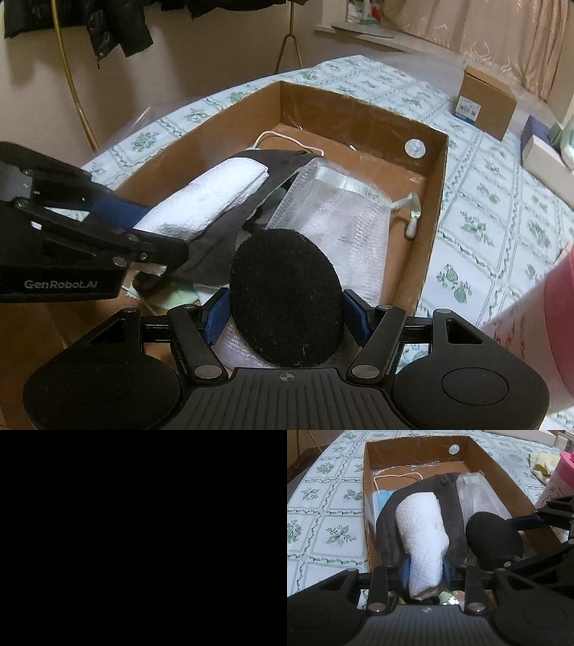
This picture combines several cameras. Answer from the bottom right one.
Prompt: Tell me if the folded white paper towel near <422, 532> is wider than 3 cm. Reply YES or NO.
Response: YES

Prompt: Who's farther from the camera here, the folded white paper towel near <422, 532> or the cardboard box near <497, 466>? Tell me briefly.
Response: The cardboard box, by depth.

